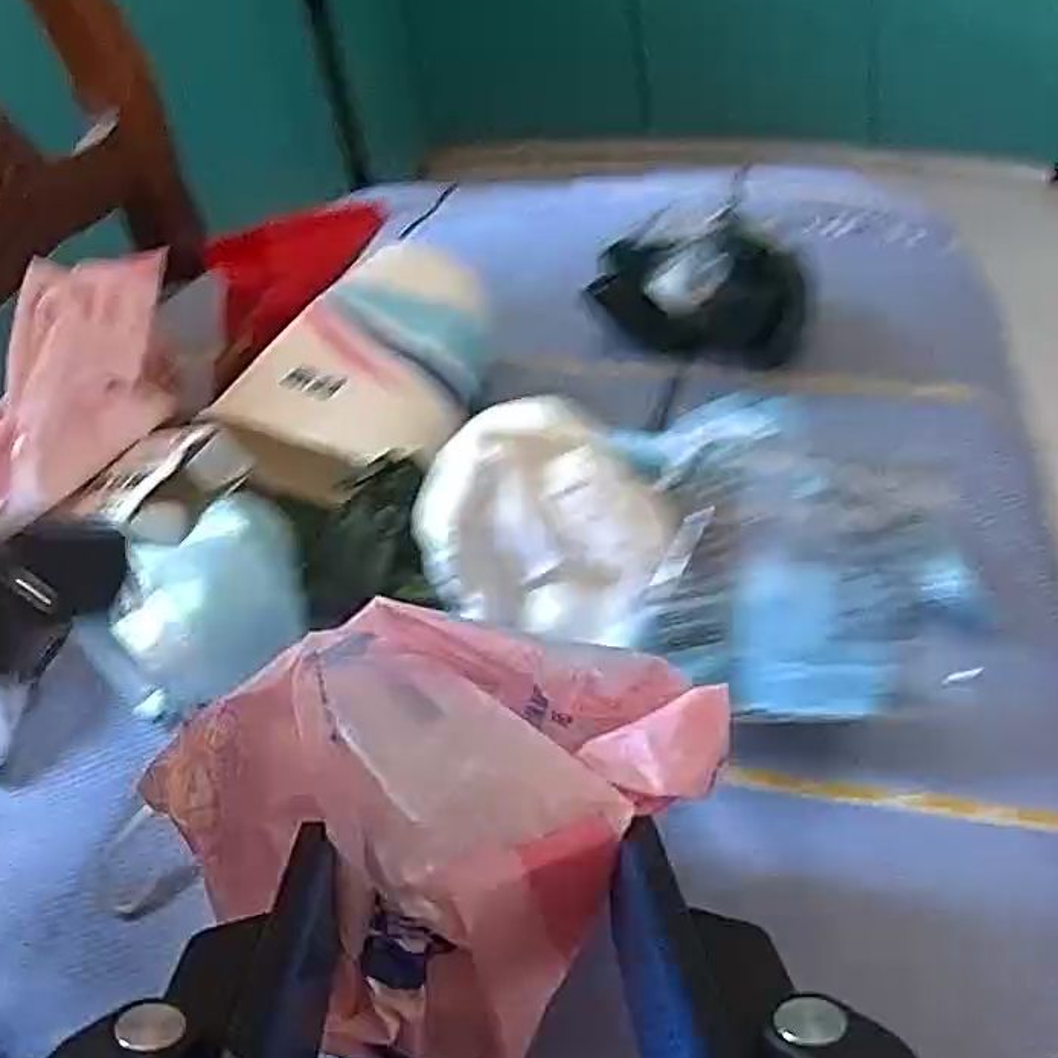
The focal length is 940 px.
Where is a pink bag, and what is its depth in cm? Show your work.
Location: (476, 775)
Opposite edges: (248, 684), (597, 916)
Size in pixels = sqrt((597 - 248)^2 + (916 - 684)^2) = 419 px
True size ≈ 5.9 cm
Distance from the camera = focal length * true size / size in pixels = 940 * 5.9 / 419 = 13.2 cm
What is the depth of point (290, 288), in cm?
30.5
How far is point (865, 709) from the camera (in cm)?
17.4
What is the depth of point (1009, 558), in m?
0.22
